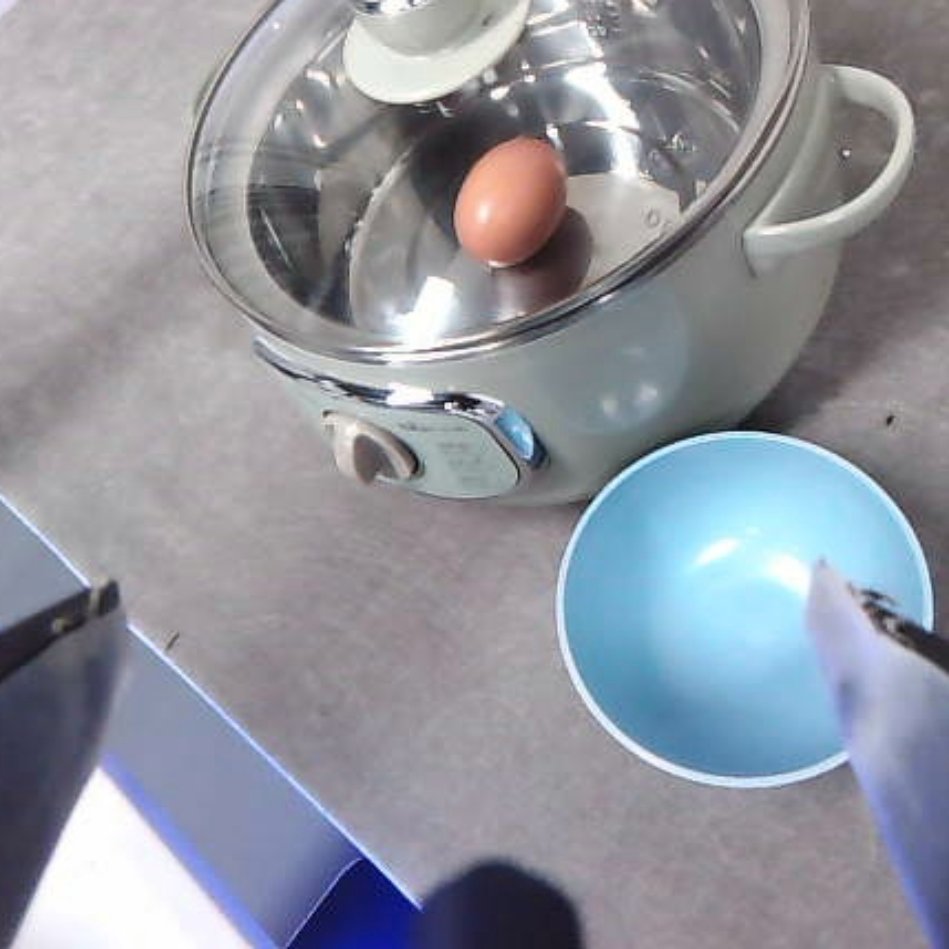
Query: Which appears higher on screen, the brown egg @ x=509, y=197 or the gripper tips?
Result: the brown egg @ x=509, y=197
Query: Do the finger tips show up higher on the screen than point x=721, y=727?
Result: yes
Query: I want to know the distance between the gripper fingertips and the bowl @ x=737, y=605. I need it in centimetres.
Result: 26.2 cm
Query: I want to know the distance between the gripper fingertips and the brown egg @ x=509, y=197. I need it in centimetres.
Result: 29.1 cm
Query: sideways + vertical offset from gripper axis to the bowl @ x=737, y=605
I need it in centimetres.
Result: right: 9.7 cm and down: 12.9 cm
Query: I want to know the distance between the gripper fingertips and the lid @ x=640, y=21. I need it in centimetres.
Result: 32.4 cm
